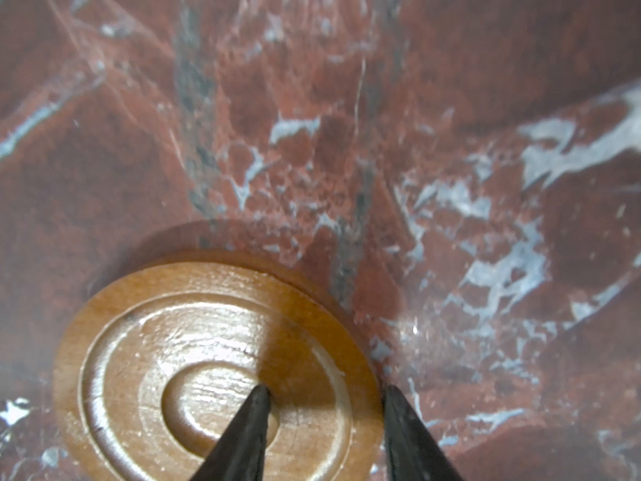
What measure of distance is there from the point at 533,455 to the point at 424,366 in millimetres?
61

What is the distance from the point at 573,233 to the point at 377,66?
0.251 ft

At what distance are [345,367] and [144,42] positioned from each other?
0.338 feet

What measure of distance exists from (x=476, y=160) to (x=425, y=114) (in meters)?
0.020

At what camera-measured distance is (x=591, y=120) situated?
76mm

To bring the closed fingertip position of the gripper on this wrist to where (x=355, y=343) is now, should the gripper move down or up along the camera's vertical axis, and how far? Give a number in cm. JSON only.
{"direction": "up", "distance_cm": 2.1}

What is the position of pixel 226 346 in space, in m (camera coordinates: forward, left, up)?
(0.085, 0.030, -0.031)

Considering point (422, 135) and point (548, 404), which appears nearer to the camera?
point (422, 135)

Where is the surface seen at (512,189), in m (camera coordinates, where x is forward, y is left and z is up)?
(0.081, -0.057, 0.014)

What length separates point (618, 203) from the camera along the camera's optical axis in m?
0.081

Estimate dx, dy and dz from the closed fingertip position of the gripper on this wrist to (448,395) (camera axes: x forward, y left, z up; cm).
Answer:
(0.6, -4.9, -0.3)

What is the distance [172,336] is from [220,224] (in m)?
0.036

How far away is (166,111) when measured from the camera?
0.076 meters

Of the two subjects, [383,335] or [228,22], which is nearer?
[228,22]

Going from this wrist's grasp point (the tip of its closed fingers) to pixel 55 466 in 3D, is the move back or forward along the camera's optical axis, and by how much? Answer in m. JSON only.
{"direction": "forward", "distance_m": 0.018}

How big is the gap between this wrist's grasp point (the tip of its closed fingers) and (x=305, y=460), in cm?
2.3

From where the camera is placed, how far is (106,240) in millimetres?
86

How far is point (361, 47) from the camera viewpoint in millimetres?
72

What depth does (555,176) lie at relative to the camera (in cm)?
8.0

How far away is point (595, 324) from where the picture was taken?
0.092 m

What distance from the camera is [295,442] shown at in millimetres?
94

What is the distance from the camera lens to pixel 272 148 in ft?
0.258

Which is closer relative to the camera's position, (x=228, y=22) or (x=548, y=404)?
(x=228, y=22)

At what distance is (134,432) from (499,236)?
13.6 centimetres

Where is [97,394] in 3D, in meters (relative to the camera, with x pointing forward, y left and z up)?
(0.089, 0.073, -0.047)
